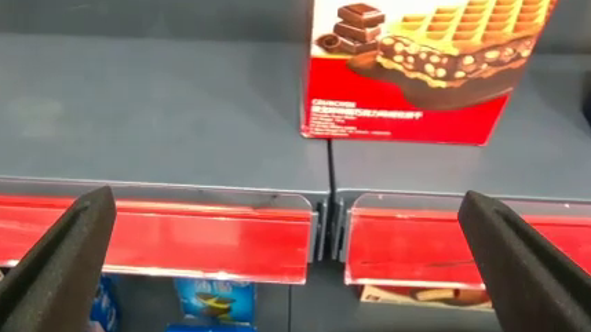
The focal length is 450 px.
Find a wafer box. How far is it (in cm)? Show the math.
Position in the image: (423, 37)
Opposite edges: (311, 48), (528, 57)
Apparent span = sqrt((528 - 311)**2 + (57 - 48)**2) = 217 px
Physical span ~ 9.7 cm
Depth = focal length * physical span / apparent span = 450 * 9.7 / 217 = 20.1 cm
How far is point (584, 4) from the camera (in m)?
0.338
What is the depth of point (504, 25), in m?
0.189
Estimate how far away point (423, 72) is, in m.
0.209
